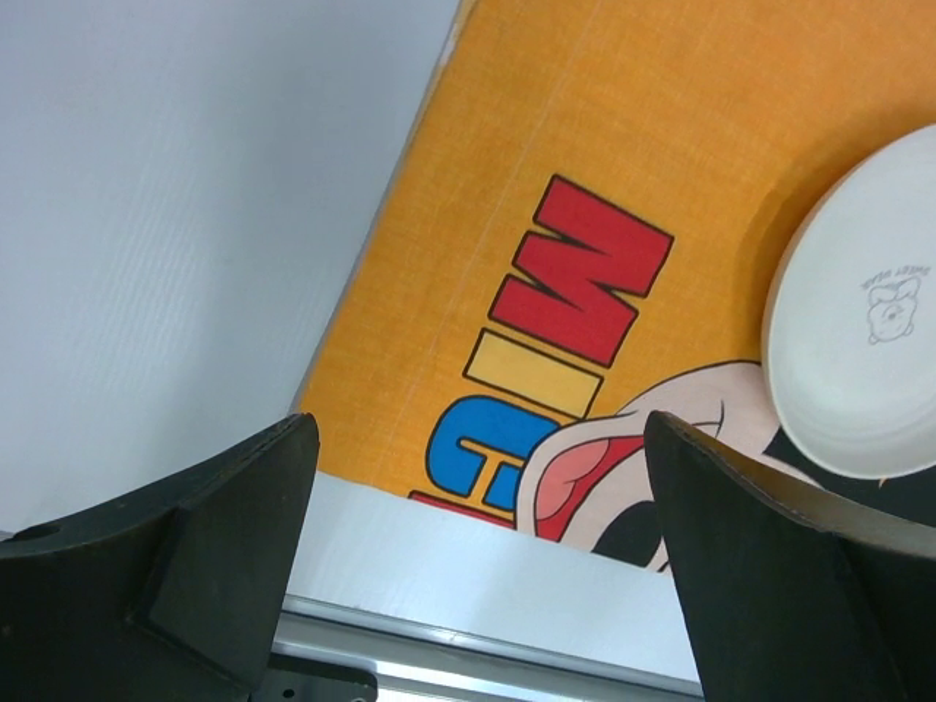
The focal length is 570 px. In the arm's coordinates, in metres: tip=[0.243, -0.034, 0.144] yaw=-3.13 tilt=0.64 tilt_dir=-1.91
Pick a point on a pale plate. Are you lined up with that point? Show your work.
Pale plate: at (850, 321)
Going straight down, the gripper lands at: (415, 318)
Error right in the picture ≈ 0.246 m
Error up in the picture ≈ -0.015 m
Picture right, in the arm's axes = (cos(yaw), sin(yaw)) = (cos(-3.13), sin(-3.13)) = (-1.000, -0.012)
Picture up, in the arm's axes = (-sin(yaw), cos(yaw)) = (0.012, -1.000)
Move = error right × picture right + error up × picture up = 0.246 × (-1.000, -0.012) + (-0.015) × (0.012, -1.000) = (-0.246, 0.012) m
Goal = tip + move = (0.243, -0.034) + (-0.246, 0.012) = (-0.003, -0.022) m
Distance to move = √((-0.246)² + 0.012²) = 0.246 m
Lined up (within 0.02 m)? 0.246 ≥ 0.02, so no
